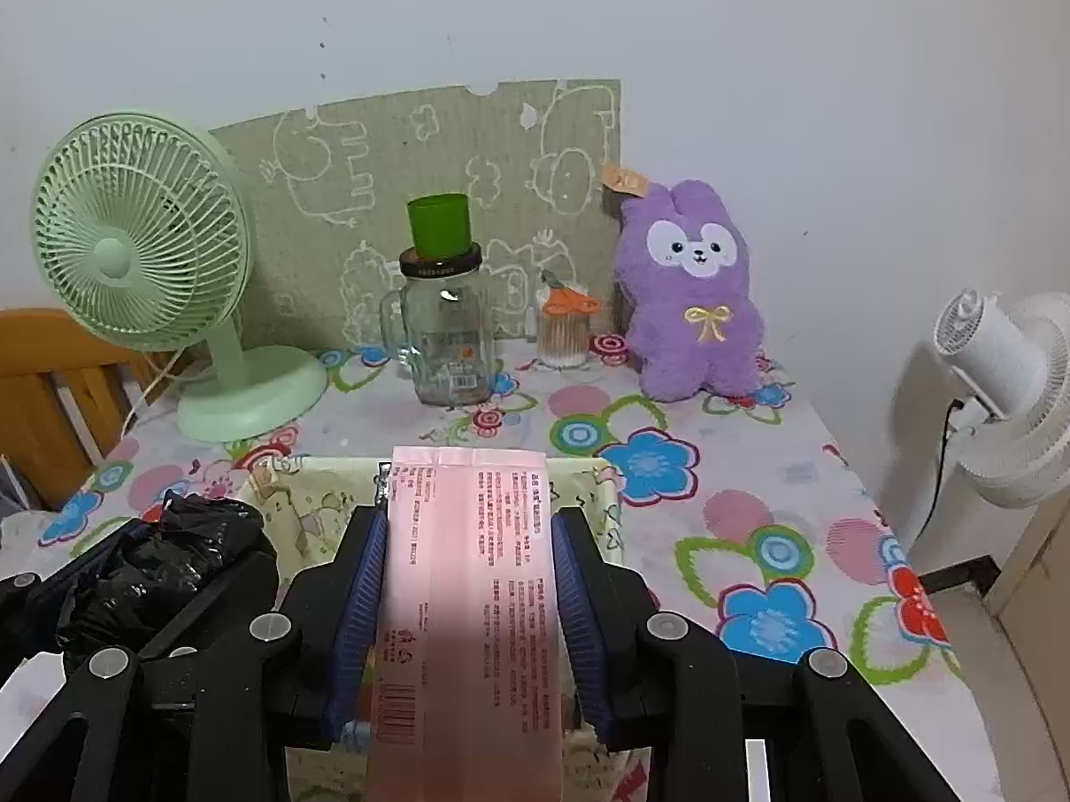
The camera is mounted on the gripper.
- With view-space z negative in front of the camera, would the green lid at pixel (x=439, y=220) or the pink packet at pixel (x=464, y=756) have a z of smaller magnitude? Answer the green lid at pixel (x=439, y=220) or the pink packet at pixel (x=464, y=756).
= the pink packet
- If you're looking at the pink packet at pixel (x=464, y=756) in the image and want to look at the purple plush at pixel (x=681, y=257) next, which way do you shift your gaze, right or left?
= right
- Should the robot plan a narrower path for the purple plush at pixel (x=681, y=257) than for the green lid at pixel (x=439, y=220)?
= no
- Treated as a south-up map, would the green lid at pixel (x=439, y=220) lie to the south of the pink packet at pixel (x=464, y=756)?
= yes
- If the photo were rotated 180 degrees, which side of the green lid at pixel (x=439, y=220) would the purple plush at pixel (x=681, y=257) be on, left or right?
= left
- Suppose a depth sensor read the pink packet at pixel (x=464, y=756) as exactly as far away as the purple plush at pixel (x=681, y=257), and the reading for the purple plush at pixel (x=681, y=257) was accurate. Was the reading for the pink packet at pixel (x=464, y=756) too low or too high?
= too high
